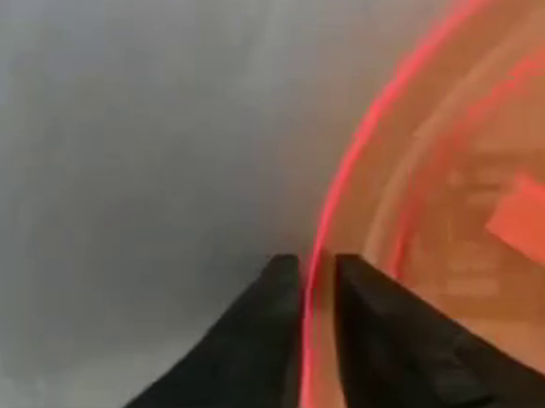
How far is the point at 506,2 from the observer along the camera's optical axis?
0.375ft

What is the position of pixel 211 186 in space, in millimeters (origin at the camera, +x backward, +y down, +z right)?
(-104, -3, -10)

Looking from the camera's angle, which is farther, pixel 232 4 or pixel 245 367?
pixel 232 4

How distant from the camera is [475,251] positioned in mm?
125

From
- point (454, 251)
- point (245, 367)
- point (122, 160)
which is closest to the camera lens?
point (245, 367)

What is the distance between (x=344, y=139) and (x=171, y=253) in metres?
0.036

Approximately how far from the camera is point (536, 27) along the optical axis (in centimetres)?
11.7

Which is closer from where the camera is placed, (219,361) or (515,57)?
(219,361)

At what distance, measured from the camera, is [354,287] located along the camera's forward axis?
0.089 metres

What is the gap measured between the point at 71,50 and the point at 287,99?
36mm

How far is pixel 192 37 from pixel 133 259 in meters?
0.038

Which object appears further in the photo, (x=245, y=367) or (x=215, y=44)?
(x=215, y=44)

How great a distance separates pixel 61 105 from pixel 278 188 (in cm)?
3.9

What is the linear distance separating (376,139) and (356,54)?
0.051 feet

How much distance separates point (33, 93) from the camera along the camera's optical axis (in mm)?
91

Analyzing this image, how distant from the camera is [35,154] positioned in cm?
9.3

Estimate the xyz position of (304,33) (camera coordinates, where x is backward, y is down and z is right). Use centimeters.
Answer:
(-10.4, -2.9, 0.5)

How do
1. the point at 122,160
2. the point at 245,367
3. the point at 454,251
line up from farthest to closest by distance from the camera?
the point at 454,251 > the point at 122,160 > the point at 245,367

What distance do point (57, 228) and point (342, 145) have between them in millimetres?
50

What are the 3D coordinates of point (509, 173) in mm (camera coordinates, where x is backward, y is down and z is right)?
(-121, -6, 46)

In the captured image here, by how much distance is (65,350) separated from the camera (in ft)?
0.334

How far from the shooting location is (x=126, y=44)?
9.4 centimetres

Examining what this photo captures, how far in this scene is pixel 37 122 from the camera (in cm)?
9.2
